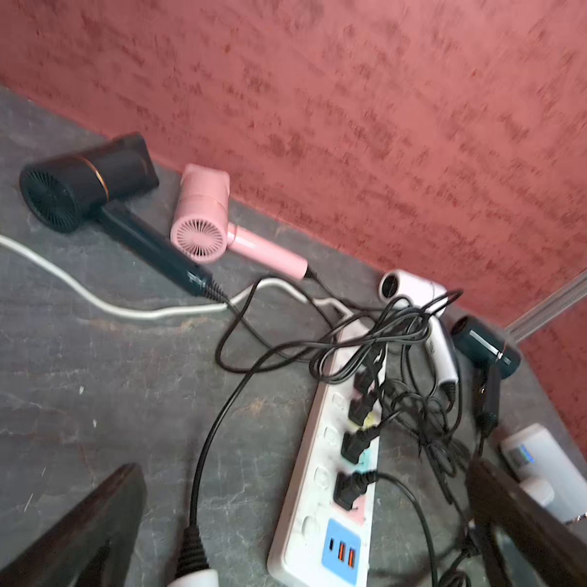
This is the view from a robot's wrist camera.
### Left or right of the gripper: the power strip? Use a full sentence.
Compared with the jaws, the power strip is off to the right.

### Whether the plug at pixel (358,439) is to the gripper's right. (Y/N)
Y

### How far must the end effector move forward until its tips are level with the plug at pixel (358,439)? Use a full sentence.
To be level with the plug at pixel (358,439), the gripper must still advance 16.5cm.

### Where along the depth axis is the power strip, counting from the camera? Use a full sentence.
The power strip appears at a camera distance of 26.0cm.

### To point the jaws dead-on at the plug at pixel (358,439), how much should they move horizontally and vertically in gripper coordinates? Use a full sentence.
In the gripper's frame, pointing the fingers straight at the plug at pixel (358,439) calls for a shift of 5.3cm right and 17.9cm down.

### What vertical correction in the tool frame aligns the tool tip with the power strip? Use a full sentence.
From the hand camera's perspective, the power strip is offset from the gripper centerline by 20.2cm down.

